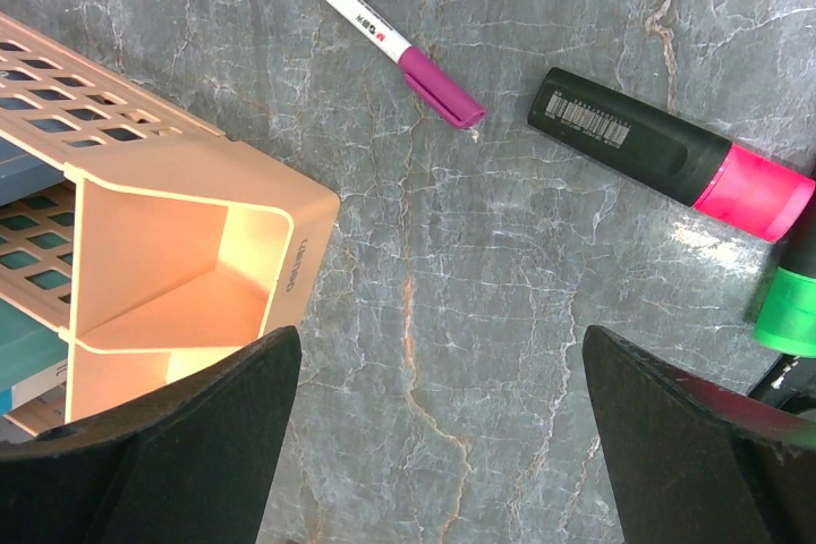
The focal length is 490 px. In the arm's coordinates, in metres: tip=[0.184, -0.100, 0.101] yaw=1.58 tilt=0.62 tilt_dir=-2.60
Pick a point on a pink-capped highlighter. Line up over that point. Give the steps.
Pink-capped highlighter: at (438, 90)
Where the gripper would land: (509, 247)
Offset right in the image ≈ -0.029 m
Offset up in the image ≈ 0.069 m
Image right, in the arm's axes = (cos(yaw), sin(yaw)) = (cos(1.58), sin(1.58)) = (-0.009, 1.000)
Image up, in the arm's axes = (-sin(yaw), cos(yaw)) = (-1.000, -0.009)
Move = offset right × image right + offset up × image up = -0.029 × (-0.009, 1.000) + 0.069 × (-1.000, -0.009) = (-0.069, -0.030) m
Target = tip + move = (0.184, -0.100) + (-0.069, -0.030) = (0.115, -0.130) m
Distance to move = √((-0.069)² + (-0.030)²) = 0.075 m
Lined up to begin with (within 0.02 m)? 0.075 ≥ 0.02, so no
